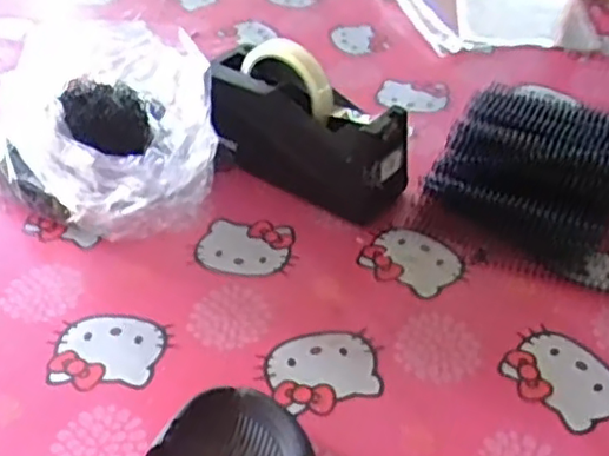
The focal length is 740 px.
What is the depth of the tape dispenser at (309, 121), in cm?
69.0
